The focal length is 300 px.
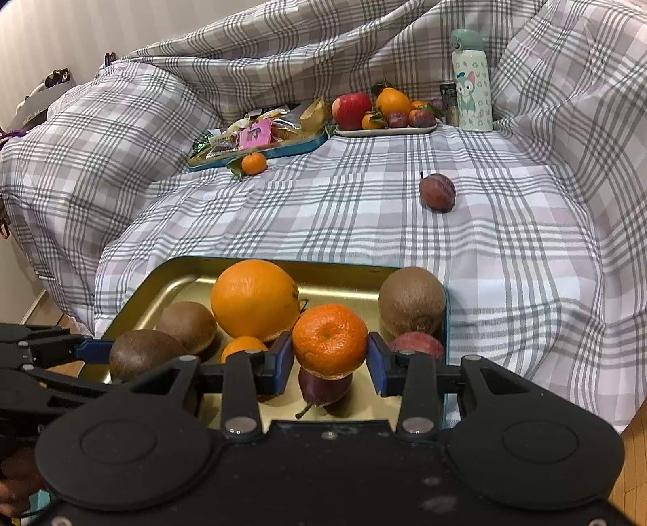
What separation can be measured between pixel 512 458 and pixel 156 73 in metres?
0.880

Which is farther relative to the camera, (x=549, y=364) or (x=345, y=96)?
(x=345, y=96)

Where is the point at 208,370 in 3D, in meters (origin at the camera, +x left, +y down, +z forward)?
(0.039, 0.033, 0.088)

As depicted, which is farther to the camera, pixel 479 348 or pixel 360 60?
pixel 360 60

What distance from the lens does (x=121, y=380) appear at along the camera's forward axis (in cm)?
16.0

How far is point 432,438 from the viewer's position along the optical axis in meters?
0.052

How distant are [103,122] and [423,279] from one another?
0.672m

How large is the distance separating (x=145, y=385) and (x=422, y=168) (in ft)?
1.323

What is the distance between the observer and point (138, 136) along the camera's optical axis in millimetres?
494

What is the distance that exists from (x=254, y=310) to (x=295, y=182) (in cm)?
25.4

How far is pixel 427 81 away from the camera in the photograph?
0.514 meters

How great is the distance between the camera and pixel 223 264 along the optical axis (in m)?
0.308

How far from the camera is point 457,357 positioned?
0.208 meters

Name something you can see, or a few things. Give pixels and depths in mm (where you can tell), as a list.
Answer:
- reddish plum [417,344]
- tray [170,279]: 327 mm
- purple plum [324,391]: 174 mm
- small tangerine [330,340]: 129 mm

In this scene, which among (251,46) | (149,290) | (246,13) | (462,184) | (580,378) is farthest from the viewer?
(251,46)

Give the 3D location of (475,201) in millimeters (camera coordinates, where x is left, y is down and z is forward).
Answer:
(-157, -71, 299)

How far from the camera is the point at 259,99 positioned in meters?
0.639

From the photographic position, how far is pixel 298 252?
0.994 feet
